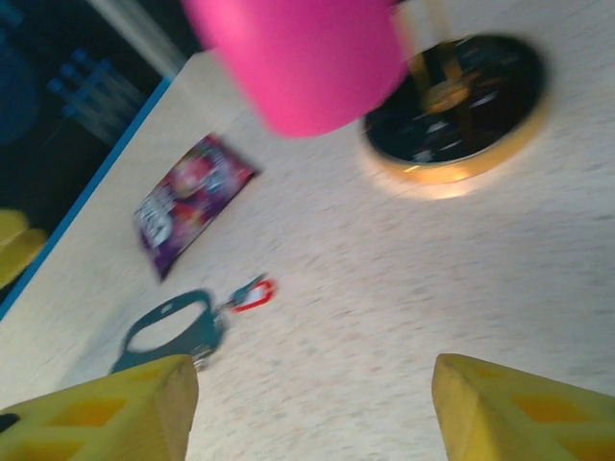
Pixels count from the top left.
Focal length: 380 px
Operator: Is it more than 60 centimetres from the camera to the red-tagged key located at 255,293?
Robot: No.
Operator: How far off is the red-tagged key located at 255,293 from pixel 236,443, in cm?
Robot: 12 centimetres.
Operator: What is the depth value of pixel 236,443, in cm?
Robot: 28 centimetres.
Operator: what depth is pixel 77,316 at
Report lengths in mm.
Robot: 475 millimetres.
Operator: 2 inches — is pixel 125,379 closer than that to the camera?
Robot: No.
